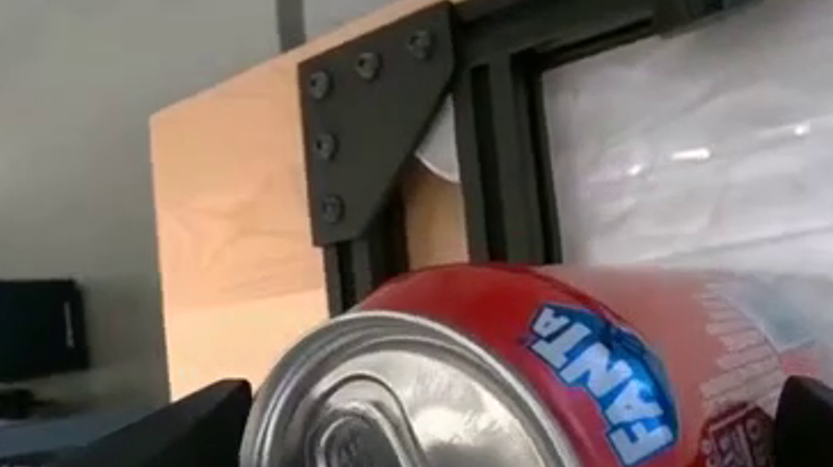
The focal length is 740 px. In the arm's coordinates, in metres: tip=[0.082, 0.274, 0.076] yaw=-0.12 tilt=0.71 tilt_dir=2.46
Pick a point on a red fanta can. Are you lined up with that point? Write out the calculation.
Red fanta can: at (600, 442)
Where the gripper would land if it went straight down: (491, 418)
Error right in the image: about 0.024 m
Error up in the image: about 0.002 m
Image right, in the arm's axes = (cos(yaw), sin(yaw)) = (cos(-0.12), sin(-0.12)) = (0.993, -0.120)
Image up, in the arm's axes = (-sin(yaw), cos(yaw)) = (0.120, 0.993)
Move = error right * image right + error up * image up = 0.024 * (0.993, -0.120) + 0.002 * (0.120, 0.993) = (0.024, -0.001) m
Goal = tip + move = (0.082, 0.274) + (0.024, -0.001) = (0.106, 0.273) m
Distance to move = sqrt(0.024^2 + (-0.001)^2) = 0.024 m
Lined up (within 0.02 m)? 0.024 >= 0.02, so no
